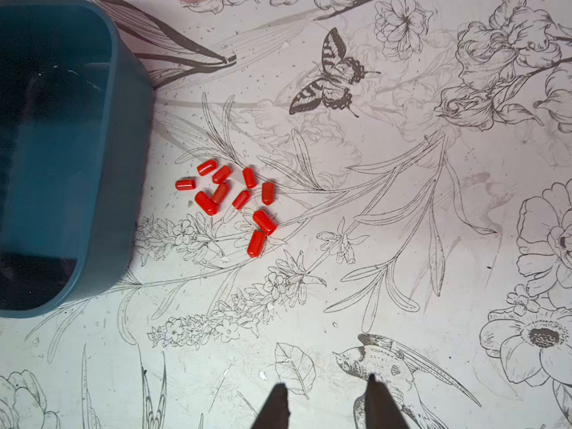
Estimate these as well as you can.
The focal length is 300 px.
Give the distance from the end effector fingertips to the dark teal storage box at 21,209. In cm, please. 38.4
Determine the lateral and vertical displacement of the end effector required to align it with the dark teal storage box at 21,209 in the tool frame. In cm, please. 31.4 left, then 3.5 down
